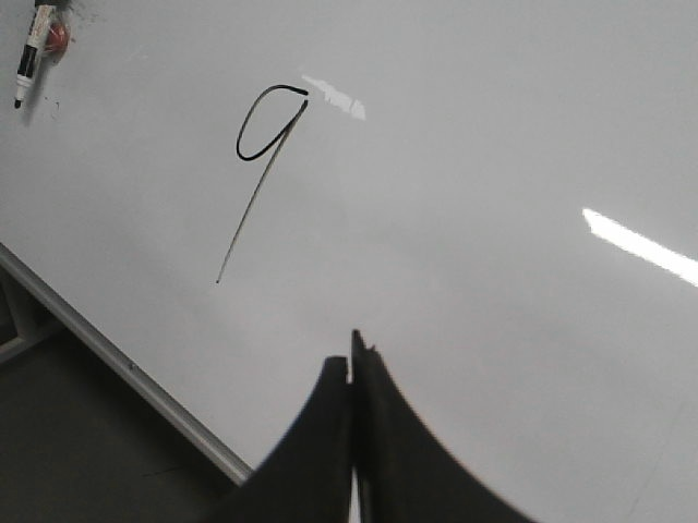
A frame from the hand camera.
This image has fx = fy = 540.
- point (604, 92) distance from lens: 31.6 cm
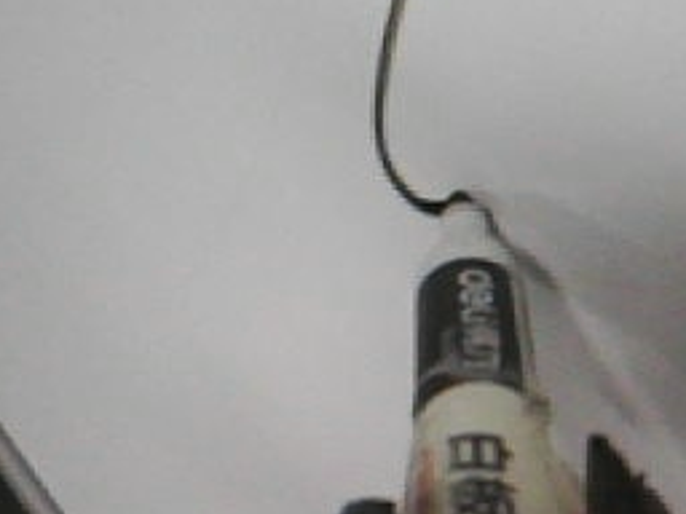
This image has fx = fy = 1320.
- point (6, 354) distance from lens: 39.2 cm
